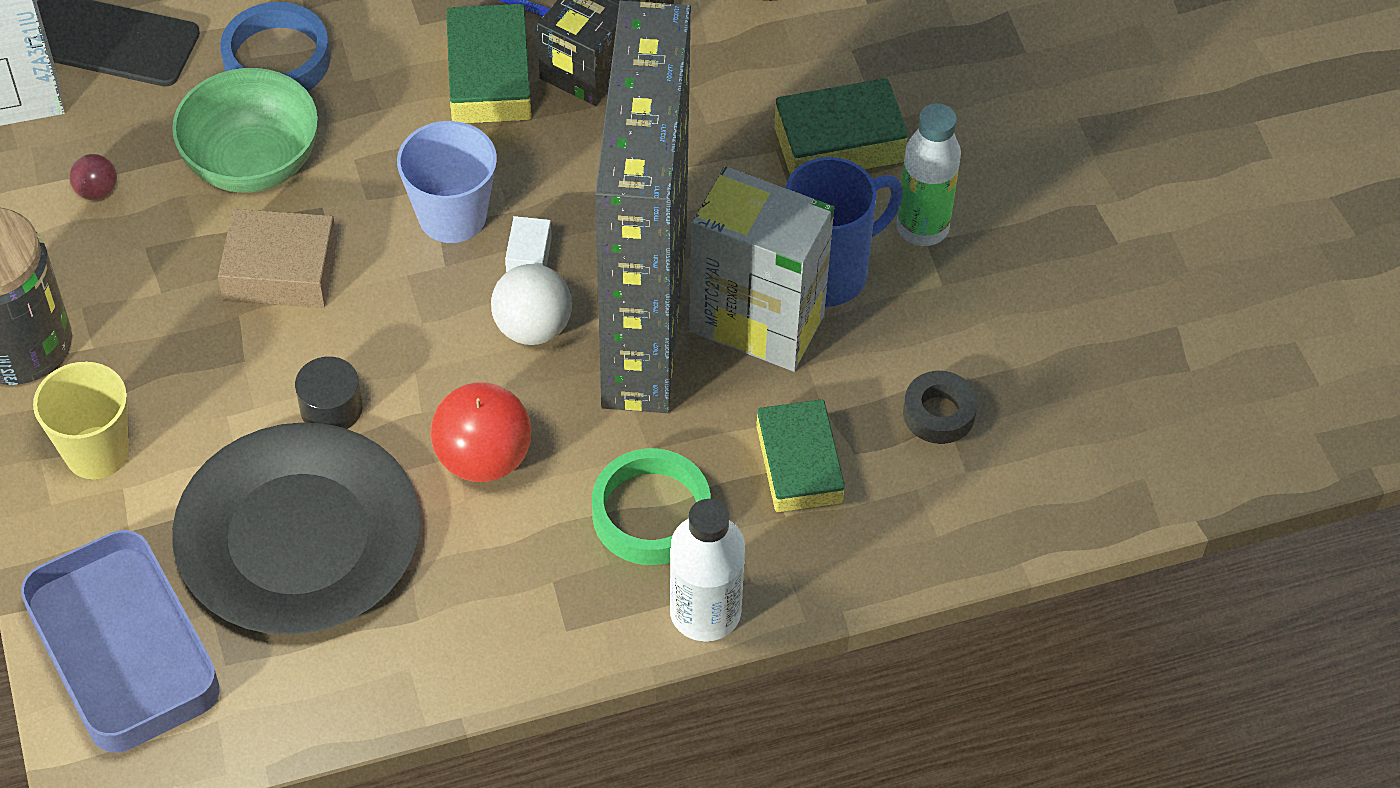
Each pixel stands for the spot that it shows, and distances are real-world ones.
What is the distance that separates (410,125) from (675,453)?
0.43m

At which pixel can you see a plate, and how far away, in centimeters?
[295,528], 210.1 centimeters

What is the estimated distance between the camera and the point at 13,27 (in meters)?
2.23

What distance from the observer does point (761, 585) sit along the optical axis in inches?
82.05

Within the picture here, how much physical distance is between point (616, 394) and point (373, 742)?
0.35 meters

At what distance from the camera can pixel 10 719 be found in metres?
2.81

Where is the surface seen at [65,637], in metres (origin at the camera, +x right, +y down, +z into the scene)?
(-0.489, 0.188, 2.046)

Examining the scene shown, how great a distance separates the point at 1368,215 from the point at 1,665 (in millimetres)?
1506

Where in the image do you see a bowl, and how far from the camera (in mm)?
(246,129), 2323 mm

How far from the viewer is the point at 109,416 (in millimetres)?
2138

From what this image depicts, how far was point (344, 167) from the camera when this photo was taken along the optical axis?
2308 mm

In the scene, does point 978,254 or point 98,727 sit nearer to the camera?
point 98,727

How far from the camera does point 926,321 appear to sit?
2227mm

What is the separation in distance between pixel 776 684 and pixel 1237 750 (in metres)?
0.49

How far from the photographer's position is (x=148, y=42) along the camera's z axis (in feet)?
7.78

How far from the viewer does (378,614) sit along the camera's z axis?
2.06 meters

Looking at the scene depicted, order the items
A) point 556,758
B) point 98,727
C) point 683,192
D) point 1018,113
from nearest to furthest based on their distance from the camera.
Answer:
point 98,727, point 683,192, point 1018,113, point 556,758

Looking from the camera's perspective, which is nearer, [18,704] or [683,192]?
[18,704]

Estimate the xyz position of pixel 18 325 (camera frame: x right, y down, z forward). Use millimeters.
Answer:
(-541, -54, 2109)
